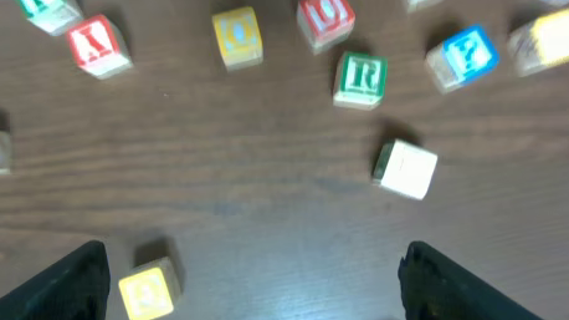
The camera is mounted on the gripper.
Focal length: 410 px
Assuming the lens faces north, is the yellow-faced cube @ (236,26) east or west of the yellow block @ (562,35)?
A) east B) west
B) west

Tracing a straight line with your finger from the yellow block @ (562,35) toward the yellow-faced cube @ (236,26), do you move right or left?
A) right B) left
B) left

